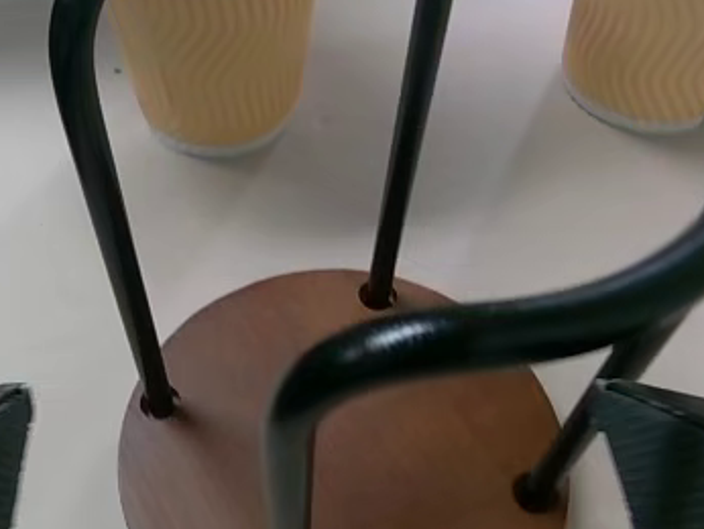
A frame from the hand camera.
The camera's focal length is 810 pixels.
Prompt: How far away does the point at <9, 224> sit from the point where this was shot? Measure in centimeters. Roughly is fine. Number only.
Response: 24

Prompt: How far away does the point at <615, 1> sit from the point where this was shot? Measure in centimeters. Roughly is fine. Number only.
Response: 25

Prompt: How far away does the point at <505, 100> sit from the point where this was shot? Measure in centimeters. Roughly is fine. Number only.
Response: 28

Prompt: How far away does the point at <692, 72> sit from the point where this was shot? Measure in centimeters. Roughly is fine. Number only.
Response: 26

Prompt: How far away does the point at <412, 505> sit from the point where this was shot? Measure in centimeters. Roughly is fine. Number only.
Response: 18

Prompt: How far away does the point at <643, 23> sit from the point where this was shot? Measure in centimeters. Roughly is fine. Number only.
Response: 25

